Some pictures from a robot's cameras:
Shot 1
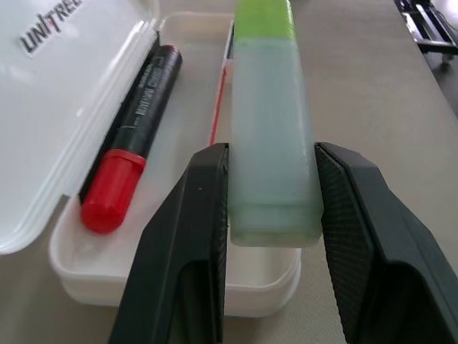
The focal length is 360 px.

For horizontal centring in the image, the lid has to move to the right.
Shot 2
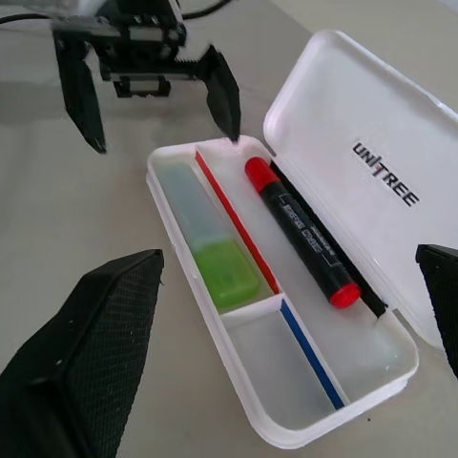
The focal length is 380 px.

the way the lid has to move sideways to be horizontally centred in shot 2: left.
